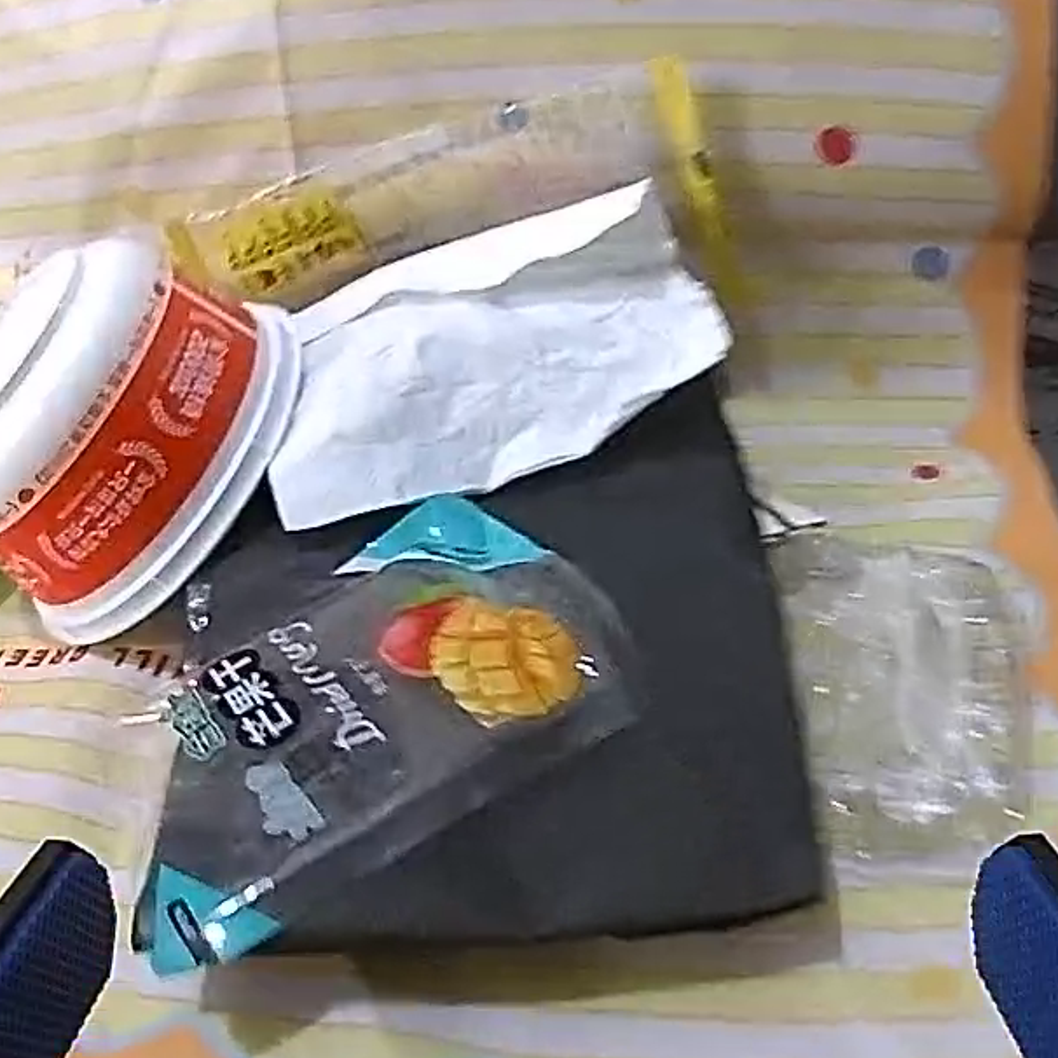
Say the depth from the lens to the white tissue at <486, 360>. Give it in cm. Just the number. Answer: 34.5
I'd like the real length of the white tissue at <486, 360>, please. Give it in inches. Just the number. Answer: 5.7
